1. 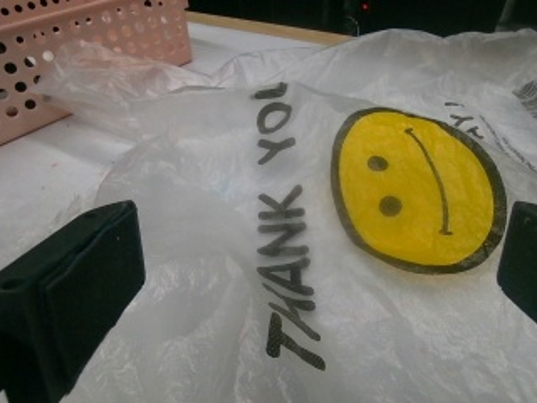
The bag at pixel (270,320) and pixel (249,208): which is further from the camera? Pixel (249,208)
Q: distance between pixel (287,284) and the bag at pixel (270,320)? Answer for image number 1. 2.0 cm
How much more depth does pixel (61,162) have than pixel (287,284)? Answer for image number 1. 10.7 cm
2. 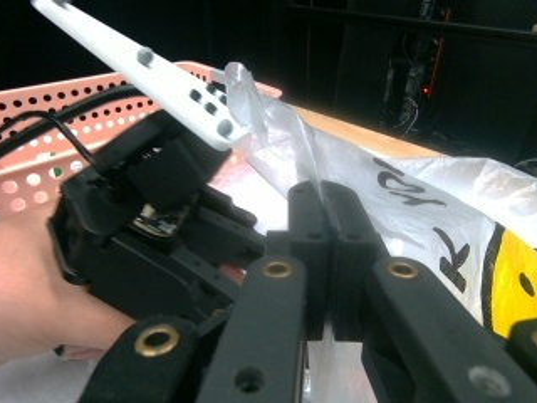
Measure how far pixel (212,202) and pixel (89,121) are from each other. 35.4 cm
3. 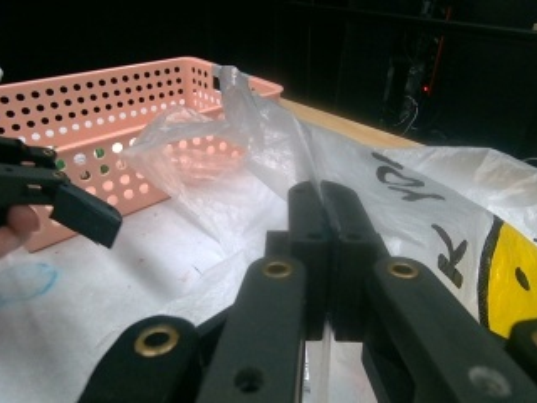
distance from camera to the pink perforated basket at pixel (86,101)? 47.2 cm
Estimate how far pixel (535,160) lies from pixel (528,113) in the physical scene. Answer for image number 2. 20.0 cm
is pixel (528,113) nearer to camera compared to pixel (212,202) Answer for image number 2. No
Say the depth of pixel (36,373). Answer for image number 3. 21.9 cm
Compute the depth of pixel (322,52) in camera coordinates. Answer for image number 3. 153.8 cm
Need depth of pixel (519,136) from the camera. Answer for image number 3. 149.8 cm
